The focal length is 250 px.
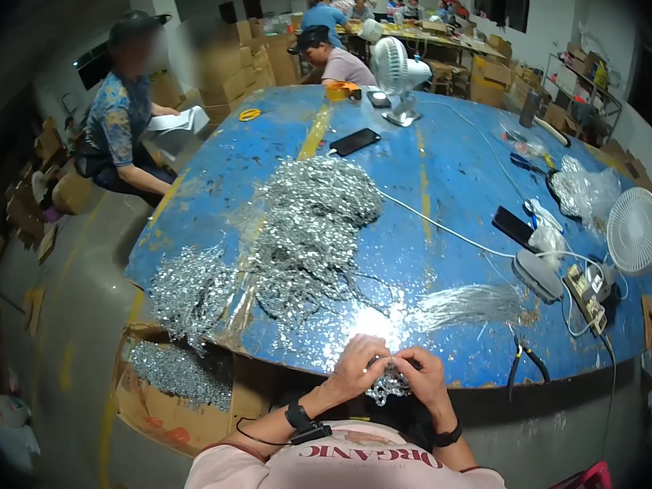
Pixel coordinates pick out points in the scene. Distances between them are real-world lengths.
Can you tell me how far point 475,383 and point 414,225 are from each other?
0.384m

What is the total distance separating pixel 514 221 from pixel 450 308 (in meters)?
0.340

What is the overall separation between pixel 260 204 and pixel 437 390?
58.8 centimetres

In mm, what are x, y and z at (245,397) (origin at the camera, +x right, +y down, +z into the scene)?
(-290, 559, 757)

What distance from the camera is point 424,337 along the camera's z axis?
1.408ft

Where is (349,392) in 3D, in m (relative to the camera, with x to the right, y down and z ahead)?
(0.036, 0.229, 0.338)

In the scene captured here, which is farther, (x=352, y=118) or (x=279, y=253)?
(x=352, y=118)

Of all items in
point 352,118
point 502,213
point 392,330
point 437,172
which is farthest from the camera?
point 352,118

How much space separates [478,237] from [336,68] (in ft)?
3.942

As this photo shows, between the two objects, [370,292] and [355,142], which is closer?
[370,292]

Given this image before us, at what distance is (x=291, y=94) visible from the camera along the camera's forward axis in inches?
42.25

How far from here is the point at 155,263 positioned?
0.576 meters

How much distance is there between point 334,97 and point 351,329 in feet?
3.095

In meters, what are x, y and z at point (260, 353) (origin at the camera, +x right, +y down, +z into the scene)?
(-0.126, 0.210, 0.439)

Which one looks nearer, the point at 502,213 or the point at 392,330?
the point at 392,330

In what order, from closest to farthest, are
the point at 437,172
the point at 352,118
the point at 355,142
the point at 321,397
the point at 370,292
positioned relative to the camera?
the point at 321,397 < the point at 370,292 < the point at 437,172 < the point at 355,142 < the point at 352,118

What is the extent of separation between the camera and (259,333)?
461 mm

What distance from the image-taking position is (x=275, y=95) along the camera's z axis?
1.091 metres

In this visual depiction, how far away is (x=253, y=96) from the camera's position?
1.148 m

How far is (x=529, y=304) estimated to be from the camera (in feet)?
1.389

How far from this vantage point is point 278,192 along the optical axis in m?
0.537

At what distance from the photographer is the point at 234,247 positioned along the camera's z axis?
0.584 meters

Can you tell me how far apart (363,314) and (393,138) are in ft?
1.983
